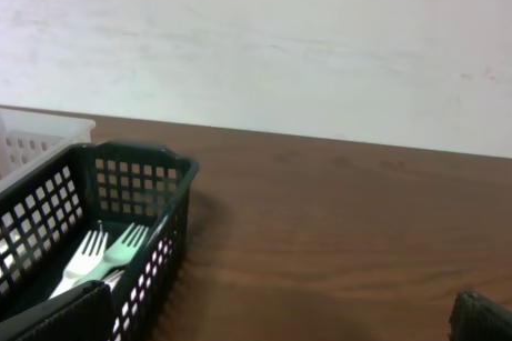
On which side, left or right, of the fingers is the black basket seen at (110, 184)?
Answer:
left
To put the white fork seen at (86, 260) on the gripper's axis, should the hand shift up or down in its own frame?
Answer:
down
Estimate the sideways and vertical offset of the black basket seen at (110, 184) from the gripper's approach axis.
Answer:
left: 16.9 centimeters and down: 7.9 centimeters
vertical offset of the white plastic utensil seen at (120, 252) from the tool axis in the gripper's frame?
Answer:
down: 12.5 centimeters
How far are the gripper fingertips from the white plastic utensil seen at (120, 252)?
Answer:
~28.0 centimeters
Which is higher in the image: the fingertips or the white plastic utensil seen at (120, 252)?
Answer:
the white plastic utensil seen at (120, 252)
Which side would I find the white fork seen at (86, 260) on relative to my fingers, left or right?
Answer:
left
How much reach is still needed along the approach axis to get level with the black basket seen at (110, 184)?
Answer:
~25.1 centimeters
